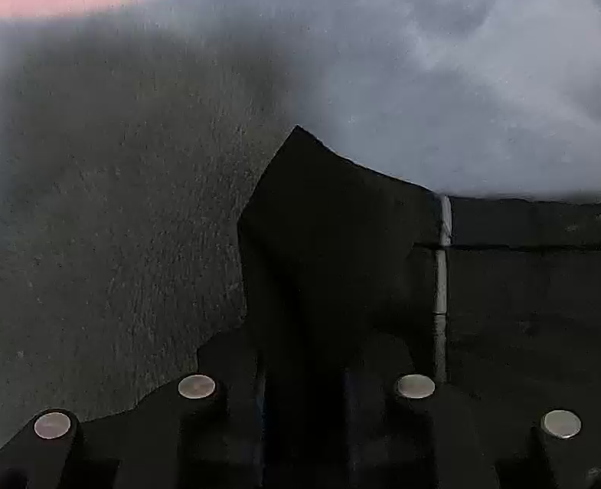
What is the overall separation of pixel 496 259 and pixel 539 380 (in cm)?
5.0

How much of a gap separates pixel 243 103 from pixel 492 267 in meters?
0.105

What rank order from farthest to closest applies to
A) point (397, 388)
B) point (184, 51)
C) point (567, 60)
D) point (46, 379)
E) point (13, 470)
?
point (567, 60)
point (184, 51)
point (46, 379)
point (397, 388)
point (13, 470)

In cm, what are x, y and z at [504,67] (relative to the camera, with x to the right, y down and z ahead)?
(9.4, -7.8, 19.0)

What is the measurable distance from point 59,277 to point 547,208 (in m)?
0.173

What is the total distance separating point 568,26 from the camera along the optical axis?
21.0 centimetres

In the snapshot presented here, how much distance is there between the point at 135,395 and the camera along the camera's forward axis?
130 millimetres

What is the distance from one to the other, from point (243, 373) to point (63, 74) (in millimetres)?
117

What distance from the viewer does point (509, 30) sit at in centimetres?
19.6

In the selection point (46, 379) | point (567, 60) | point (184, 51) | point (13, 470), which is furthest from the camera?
point (567, 60)

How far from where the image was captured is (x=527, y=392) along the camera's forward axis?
0.153 m

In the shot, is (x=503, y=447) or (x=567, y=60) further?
(x=567, y=60)

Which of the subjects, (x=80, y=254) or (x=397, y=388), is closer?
(x=397, y=388)

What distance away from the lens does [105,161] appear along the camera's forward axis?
13.9cm

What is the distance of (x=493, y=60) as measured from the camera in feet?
0.622

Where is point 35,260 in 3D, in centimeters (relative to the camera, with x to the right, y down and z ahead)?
(-8.1, 0.8, 13.0)

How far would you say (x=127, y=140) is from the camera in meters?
0.142

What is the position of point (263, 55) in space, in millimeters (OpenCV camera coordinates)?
(-14, -67, 161)

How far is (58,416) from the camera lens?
7.4 centimetres

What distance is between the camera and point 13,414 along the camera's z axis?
0.392 feet

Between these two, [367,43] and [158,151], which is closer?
[158,151]

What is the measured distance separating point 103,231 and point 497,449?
0.119 meters

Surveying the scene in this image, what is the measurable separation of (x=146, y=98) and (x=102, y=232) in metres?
0.047
